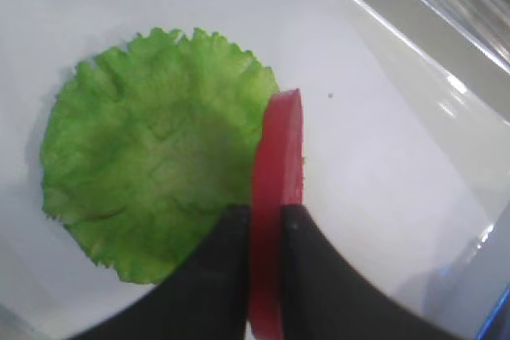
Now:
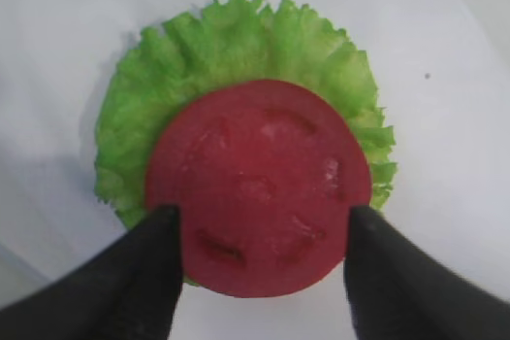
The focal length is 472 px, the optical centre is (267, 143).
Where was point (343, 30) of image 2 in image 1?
[249, 51]
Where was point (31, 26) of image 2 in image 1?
out of view
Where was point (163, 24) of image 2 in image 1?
[95, 58]
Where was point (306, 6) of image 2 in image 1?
[216, 33]
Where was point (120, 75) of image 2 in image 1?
[59, 104]
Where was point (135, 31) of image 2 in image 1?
[70, 66]
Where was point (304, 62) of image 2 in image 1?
[220, 81]
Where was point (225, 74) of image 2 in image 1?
[152, 96]
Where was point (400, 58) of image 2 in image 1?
[304, 72]
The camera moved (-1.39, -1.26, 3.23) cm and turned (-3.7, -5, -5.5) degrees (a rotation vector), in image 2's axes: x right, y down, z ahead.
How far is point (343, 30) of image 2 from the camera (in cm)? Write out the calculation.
Same point in image 1: (249, 51)
Lens distortion: small
Without the rotation = (249, 51) rotated by (3.7, 5, 5.5) degrees = (301, 19)
Parallax in x = 301 - 343 = -42 px
Pixels from centre = 301 - 267 = 34 px
Depth = (focal length × move right - pixels from centre × move ahead) / parallax = (472 × (-1.39) - 34 × 3.23) / (-42) = (-656.08 - 109.82) / (-42) = -765.9 / (-42) = 18.2 cm
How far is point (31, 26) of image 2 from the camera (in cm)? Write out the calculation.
Same point in image 1: out of view, so can't triangulate
Depth by eye ≈ 19.1 cm
